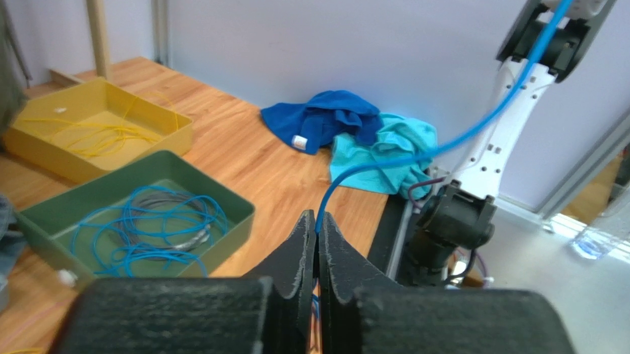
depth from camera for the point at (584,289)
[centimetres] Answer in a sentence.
The camera is separated from the point at (584,289) by 56.6 centimetres.

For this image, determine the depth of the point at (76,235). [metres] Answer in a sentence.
The estimated depth of the point at (76,235) from the camera is 0.411 metres.

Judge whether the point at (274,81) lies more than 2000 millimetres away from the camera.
No

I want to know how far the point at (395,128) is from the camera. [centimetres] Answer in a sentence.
The point at (395,128) lies at roughly 65.7 centimetres from the camera.

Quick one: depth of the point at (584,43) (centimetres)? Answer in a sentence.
The range from the camera to the point at (584,43) is 39.2 centimetres.

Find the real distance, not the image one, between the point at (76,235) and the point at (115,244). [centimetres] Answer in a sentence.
The direct distance between the point at (76,235) and the point at (115,244) works out to 4.8 centimetres.

